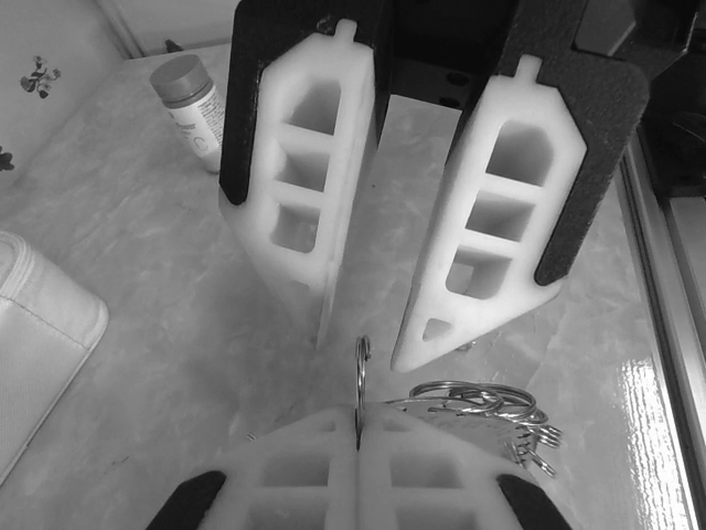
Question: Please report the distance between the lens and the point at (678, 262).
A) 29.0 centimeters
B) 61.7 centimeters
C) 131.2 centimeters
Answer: A

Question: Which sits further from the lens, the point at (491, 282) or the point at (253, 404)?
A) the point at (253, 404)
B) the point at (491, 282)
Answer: A

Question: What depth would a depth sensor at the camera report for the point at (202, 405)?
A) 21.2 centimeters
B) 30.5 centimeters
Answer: B

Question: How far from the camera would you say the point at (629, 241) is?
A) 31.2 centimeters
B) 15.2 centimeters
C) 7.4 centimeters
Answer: A

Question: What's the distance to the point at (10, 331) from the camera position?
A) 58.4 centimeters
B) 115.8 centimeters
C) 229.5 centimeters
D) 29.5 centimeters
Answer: D

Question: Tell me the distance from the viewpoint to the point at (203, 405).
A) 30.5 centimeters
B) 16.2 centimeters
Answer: A

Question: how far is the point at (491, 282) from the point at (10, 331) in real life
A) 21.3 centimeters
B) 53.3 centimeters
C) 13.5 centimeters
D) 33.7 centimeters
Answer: D

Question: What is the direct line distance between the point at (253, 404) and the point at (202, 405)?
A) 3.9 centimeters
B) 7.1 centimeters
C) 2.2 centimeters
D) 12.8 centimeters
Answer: A

